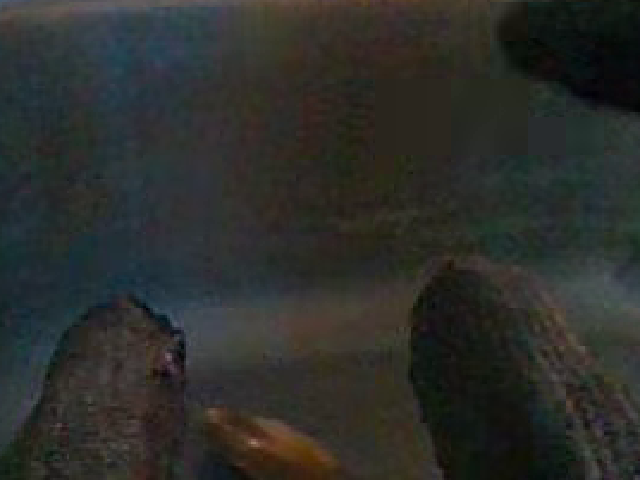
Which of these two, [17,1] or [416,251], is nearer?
[17,1]

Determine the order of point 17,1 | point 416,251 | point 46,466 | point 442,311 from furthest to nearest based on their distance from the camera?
point 416,251 > point 17,1 > point 442,311 > point 46,466

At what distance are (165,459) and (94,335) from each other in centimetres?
1.8

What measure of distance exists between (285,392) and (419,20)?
0.181 meters

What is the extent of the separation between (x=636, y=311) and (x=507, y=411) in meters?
0.478

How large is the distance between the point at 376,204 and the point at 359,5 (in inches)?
3.85

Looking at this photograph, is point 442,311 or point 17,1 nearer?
point 442,311

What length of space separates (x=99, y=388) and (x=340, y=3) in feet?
1.209

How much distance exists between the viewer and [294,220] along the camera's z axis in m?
0.458

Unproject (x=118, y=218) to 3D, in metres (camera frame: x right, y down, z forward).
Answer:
(-0.088, -0.009, 0.409)

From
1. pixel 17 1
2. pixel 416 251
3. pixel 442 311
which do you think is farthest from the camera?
pixel 416 251

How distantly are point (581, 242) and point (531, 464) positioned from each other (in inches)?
18.61

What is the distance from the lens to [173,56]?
0.399 meters

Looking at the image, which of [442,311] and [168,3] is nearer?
[442,311]

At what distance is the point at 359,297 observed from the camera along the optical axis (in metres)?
0.487

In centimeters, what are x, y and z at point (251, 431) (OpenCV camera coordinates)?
(-3.0, 8.2, 40.6)

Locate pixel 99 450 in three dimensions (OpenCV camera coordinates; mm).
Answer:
(-17, 16, 70)

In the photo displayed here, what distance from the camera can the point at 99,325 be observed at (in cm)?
9.1

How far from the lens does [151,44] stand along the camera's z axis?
1.289ft

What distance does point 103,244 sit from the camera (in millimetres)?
408

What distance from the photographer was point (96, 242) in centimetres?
40.5

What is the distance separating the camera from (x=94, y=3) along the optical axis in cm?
37.8

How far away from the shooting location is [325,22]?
42.7cm
